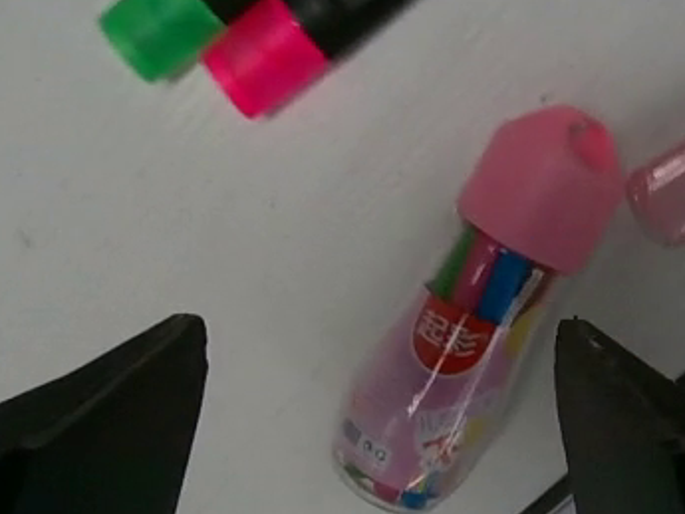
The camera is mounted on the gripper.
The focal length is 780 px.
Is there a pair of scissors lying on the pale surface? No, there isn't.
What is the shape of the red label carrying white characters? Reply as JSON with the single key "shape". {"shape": "round"}
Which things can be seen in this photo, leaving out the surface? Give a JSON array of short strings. ["green-ended black marker", "pink-ended black marker", "clear bottle-shaped container of colored sticks with a pink cap", "pink translucent object at the right edge", "dark thin object at the lower right", "two black gripper fingers"]
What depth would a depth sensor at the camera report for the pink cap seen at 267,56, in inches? 9.4 in
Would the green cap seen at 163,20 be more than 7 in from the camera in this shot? yes
